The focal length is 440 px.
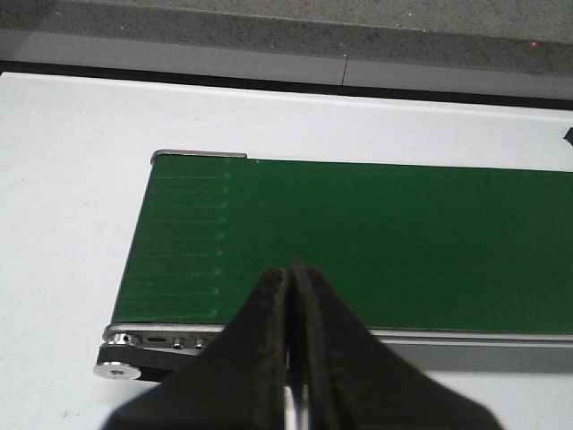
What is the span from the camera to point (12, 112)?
489mm

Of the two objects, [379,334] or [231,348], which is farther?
[379,334]

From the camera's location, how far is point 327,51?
0.508 metres

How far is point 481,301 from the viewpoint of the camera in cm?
30.2

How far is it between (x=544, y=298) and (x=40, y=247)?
1.306ft

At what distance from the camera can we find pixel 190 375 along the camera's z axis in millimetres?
65

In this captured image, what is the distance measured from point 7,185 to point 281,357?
1.436 ft

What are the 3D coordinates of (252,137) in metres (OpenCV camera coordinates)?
(-0.040, -0.065, 0.493)

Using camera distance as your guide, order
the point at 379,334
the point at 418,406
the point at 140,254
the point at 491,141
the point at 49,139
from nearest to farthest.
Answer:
1. the point at 418,406
2. the point at 379,334
3. the point at 140,254
4. the point at 49,139
5. the point at 491,141

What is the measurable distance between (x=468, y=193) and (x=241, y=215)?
0.190 m

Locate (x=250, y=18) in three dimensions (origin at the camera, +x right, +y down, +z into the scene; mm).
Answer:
(-40, -190, 474)

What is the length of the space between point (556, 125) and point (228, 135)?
40.1 cm

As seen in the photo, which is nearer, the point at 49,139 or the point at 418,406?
the point at 418,406

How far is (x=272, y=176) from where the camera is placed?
1.199ft

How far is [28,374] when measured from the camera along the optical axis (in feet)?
1.033

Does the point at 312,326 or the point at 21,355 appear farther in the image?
the point at 21,355

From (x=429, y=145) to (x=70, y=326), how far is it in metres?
0.401

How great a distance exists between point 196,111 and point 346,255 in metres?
0.283

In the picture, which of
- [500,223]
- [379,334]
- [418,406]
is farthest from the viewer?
[500,223]

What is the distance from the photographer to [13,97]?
505mm

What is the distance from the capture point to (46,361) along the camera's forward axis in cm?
32.1

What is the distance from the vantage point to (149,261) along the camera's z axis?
0.306 metres

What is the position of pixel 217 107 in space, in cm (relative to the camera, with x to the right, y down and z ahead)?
(-8.3, -10.3, 52.0)
